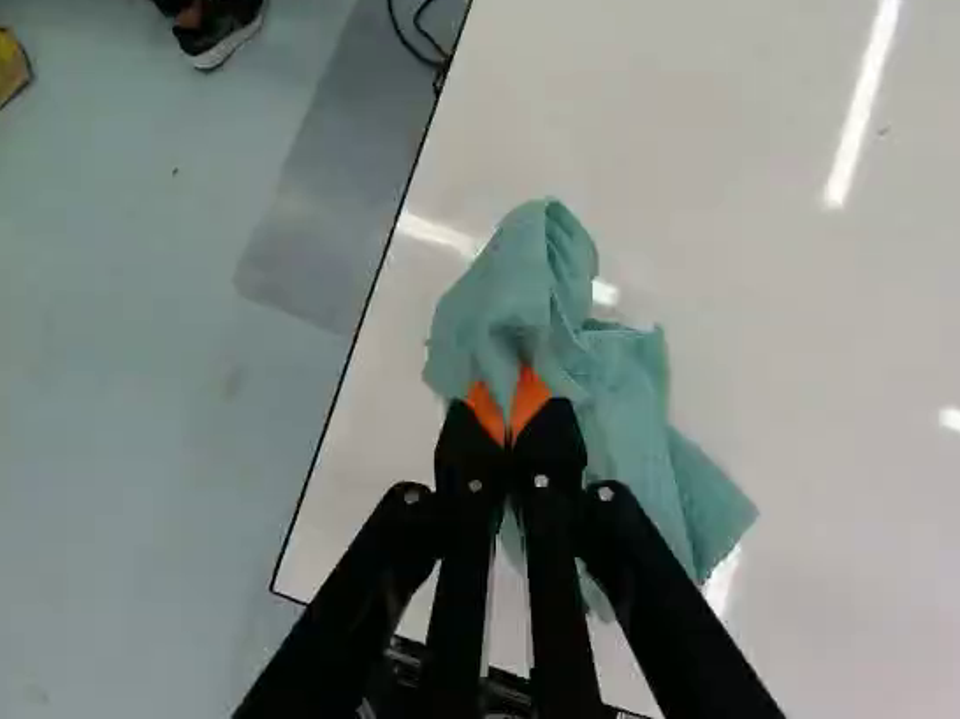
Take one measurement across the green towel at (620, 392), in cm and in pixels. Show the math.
Real span ≈ 18.4 cm
Opposite edges: (468, 273), (726, 476)
Apparent span = √((726 − 468)² + (476 − 273)²) = 328 px
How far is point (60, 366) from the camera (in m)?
1.046
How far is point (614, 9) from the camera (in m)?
0.283
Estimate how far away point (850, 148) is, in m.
0.278
